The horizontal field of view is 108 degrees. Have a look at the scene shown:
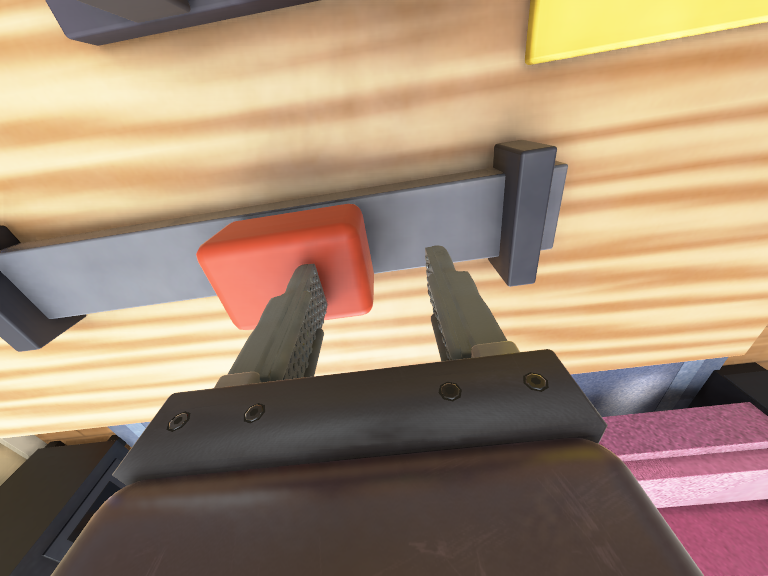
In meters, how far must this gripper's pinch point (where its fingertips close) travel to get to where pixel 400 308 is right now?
0.12

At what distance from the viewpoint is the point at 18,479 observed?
1.56m

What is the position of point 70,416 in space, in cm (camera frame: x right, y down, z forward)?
(-38.5, 15.8, 34.4)

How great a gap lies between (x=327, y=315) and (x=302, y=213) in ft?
0.21

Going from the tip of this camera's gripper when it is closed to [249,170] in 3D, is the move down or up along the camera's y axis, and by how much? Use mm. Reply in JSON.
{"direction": "up", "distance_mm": 78}

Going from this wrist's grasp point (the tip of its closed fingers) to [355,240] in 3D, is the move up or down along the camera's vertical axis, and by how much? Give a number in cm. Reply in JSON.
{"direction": "up", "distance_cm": 1.9}

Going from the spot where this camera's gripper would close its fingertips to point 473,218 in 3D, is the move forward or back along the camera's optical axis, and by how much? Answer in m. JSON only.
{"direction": "forward", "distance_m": 0.041}

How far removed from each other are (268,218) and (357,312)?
80mm

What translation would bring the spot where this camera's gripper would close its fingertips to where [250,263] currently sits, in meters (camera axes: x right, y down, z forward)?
(-0.065, -0.007, -0.005)

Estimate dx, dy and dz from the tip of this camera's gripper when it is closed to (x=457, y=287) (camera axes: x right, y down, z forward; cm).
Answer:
(3.4, 0.5, -4.6)

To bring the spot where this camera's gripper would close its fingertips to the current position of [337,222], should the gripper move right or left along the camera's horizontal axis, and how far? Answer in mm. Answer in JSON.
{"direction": "left", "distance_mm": 18}

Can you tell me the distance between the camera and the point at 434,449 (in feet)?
0.17

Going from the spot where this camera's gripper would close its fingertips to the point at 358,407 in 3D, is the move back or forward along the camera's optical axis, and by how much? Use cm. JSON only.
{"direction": "back", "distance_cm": 9.4}

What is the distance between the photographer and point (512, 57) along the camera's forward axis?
0.549 feet

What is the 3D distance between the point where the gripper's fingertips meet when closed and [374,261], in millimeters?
59

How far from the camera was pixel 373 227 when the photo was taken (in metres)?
0.20

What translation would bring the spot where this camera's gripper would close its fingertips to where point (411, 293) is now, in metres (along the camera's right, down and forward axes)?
(0.031, 0.011, 0.103)

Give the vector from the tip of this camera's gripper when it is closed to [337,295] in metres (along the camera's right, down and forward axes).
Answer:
(-0.021, 0.010, 0.007)

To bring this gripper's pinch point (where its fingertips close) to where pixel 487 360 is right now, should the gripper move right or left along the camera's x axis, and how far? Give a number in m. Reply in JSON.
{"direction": "right", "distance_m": 0.030}

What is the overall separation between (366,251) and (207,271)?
88mm
